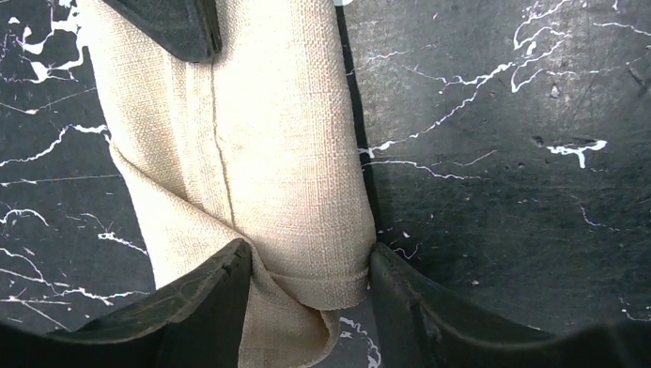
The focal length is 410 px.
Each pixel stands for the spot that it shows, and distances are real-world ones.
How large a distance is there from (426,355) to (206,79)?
0.116 meters

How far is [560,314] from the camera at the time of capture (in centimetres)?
13.8

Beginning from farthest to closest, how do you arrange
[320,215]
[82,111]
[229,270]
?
[82,111] → [320,215] → [229,270]

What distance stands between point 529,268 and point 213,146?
118 millimetres

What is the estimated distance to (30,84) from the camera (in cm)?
18.1

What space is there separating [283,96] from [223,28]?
3.2 cm

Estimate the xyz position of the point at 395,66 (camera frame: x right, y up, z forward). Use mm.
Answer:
(23, 40, 139)

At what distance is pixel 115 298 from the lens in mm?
189

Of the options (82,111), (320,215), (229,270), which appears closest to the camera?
(229,270)

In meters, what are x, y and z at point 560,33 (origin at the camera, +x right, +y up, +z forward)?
(0.071, 0.046, 0.126)

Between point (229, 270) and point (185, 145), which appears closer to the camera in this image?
point (229, 270)

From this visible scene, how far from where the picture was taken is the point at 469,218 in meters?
0.141

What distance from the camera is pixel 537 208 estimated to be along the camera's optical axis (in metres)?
0.135

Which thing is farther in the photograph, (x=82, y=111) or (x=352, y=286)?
(x=82, y=111)

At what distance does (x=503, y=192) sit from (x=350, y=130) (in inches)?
2.18

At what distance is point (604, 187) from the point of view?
0.424 ft

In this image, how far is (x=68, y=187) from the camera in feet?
0.607

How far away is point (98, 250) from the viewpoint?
0.187 metres

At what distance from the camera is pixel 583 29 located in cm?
12.4

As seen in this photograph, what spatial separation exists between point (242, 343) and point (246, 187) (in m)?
0.055

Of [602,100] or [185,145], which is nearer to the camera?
[602,100]

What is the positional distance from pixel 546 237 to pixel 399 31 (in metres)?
0.084

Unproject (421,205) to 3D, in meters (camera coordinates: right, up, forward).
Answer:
(0.034, -0.008, 0.145)
